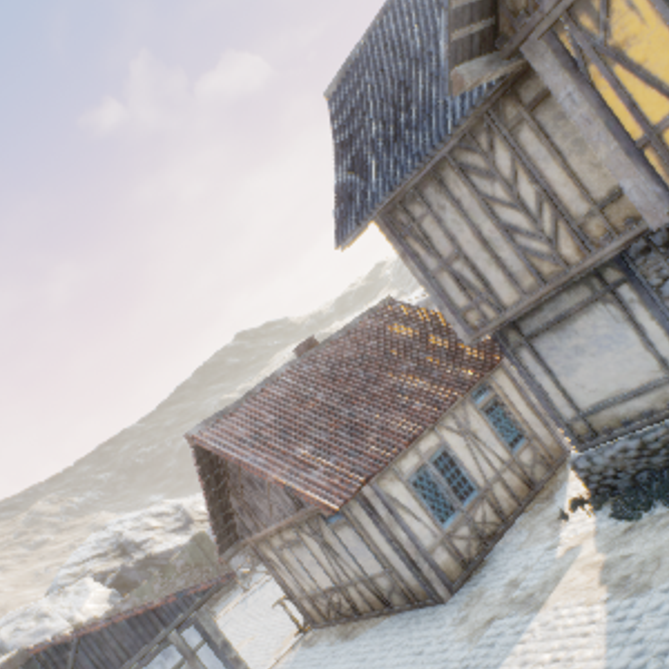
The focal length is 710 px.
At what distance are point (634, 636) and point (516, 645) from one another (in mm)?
2257

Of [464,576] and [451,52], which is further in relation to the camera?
[464,576]

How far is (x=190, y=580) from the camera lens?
33.0 m

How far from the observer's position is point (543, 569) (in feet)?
41.0

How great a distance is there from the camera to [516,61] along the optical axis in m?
10.1

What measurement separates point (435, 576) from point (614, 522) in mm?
3761

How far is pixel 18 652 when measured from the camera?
11625 mm

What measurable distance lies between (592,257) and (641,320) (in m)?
1.54

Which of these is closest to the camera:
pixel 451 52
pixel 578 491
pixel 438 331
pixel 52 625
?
pixel 451 52

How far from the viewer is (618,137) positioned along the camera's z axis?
9.43 m

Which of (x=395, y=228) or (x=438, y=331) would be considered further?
(x=438, y=331)

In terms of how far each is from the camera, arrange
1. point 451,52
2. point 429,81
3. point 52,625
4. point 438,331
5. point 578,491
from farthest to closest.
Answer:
point 52,625, point 438,331, point 578,491, point 429,81, point 451,52

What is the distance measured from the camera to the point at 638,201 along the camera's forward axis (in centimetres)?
964

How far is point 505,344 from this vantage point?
45.4 feet

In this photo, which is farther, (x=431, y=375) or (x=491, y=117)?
(x=431, y=375)

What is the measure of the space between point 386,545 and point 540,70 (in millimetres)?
9284

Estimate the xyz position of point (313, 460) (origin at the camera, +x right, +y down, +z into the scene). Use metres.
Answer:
(-0.45, 2.74, 14.90)

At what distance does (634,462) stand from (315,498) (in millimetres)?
5987

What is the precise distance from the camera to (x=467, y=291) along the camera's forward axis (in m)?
13.2

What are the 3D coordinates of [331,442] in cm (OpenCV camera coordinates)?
(-8, 243, 1541)

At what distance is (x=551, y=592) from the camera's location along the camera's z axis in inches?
452

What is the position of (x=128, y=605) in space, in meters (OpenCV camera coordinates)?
(-9.36, 12.38, 31.10)

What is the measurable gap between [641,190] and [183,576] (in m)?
29.2
